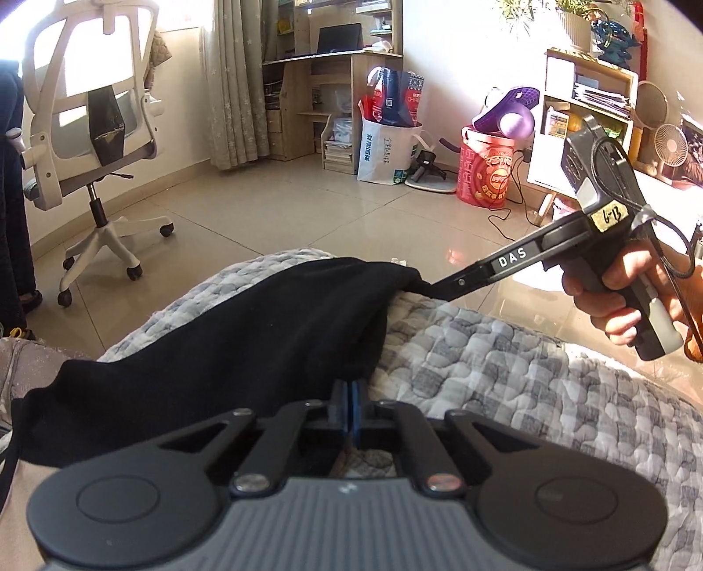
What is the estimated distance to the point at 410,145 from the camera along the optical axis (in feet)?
4.772

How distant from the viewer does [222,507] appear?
5.0cm

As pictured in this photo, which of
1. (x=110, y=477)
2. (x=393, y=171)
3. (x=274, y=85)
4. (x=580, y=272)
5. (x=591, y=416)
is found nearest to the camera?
(x=110, y=477)

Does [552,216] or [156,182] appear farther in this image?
[156,182]

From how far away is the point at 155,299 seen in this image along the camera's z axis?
90.3 centimetres

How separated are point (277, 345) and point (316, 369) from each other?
0.112 feet

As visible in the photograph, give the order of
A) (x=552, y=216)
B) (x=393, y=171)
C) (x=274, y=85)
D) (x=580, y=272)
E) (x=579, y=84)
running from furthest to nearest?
(x=274, y=85) → (x=393, y=171) → (x=552, y=216) → (x=579, y=84) → (x=580, y=272)

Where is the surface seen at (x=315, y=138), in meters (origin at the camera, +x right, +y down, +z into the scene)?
(-0.219, -1.186, 2.059)

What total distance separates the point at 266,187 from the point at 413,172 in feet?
2.551

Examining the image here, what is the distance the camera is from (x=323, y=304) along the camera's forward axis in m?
0.224

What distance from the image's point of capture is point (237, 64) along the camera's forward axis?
1459 mm

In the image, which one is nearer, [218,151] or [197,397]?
[197,397]

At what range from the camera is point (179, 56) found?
53.22 inches

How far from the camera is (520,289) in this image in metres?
0.933

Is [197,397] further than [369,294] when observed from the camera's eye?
No

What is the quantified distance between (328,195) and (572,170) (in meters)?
1.397

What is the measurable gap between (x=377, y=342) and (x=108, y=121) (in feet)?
3.462

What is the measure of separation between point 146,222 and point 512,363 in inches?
54.39

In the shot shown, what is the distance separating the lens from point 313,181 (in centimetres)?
164.4

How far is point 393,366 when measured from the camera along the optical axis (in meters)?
0.191

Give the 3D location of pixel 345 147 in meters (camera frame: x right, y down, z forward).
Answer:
(-0.007, -0.895, 1.666)

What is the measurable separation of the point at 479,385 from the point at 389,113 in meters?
1.493

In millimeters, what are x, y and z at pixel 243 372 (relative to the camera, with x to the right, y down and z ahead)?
(-60, 37, 182)
